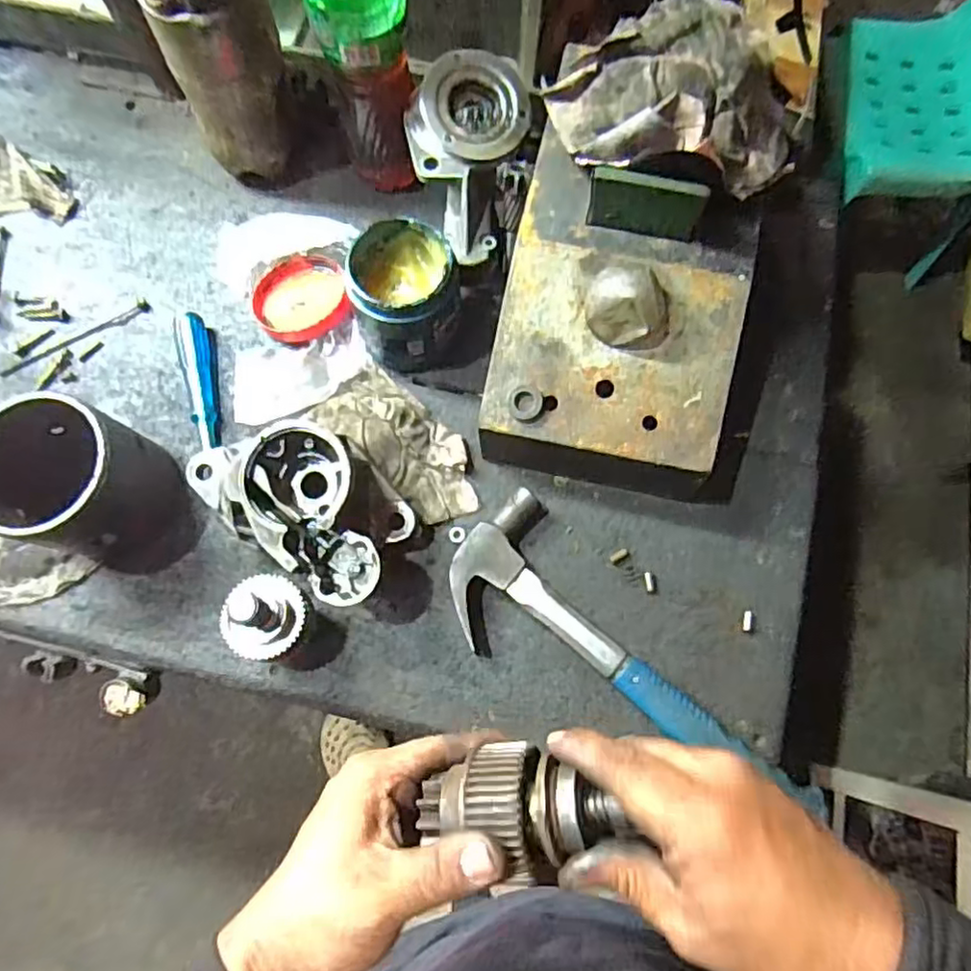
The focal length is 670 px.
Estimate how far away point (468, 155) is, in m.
0.558
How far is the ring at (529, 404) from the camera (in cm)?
50.8
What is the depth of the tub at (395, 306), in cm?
57.2
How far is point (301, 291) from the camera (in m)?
0.613
